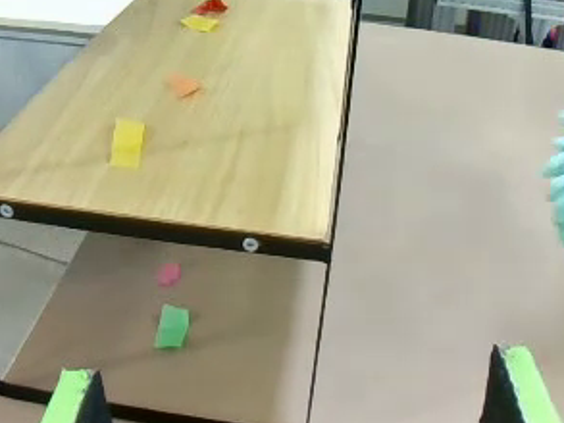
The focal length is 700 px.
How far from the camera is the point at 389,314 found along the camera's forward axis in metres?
0.524

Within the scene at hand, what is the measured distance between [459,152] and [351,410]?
0.382 m

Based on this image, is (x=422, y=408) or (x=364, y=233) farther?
(x=364, y=233)

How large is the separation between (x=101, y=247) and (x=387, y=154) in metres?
0.321

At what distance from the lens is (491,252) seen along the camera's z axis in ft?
1.962

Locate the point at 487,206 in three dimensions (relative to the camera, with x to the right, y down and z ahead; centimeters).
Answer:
(20.0, -0.3, 65.7)

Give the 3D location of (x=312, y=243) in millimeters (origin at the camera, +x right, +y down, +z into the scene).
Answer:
(15, 15, 327)

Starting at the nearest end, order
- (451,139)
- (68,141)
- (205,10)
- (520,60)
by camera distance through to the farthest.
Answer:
(68,141) < (205,10) < (451,139) < (520,60)

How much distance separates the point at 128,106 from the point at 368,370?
9.48 inches

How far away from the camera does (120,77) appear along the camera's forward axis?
460 millimetres

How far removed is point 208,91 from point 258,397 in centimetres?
20.4

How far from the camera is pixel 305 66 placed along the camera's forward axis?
0.501 meters

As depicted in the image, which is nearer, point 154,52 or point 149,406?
point 149,406

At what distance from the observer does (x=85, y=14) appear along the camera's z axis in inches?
40.99

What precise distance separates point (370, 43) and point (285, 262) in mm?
527

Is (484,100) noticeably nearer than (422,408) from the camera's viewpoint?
No

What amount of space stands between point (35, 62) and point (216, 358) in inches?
67.82

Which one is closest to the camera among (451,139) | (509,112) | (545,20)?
(451,139)

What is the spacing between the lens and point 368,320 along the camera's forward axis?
1.697 ft

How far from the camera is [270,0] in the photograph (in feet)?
2.027

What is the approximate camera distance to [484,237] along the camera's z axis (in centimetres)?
61.8

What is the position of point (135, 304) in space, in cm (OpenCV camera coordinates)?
(-10.9, 7.1, 51.2)

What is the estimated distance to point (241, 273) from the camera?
552mm
